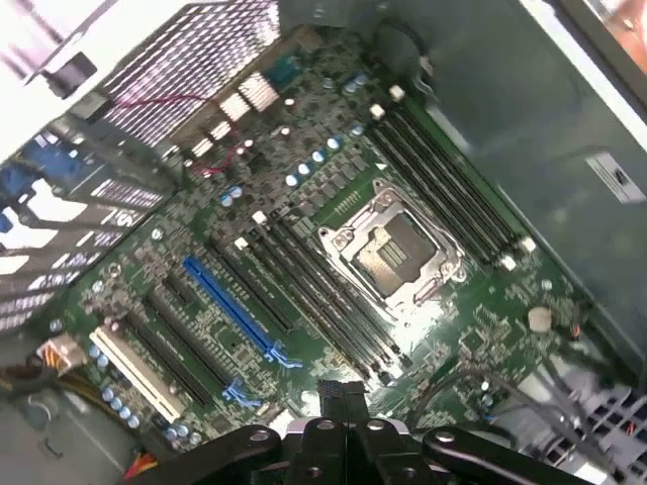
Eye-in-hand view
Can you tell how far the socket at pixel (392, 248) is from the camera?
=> Maybe 11.9 in.
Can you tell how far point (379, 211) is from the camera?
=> Maybe 11.8 in.
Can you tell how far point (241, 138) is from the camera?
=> Maybe 11.7 in.
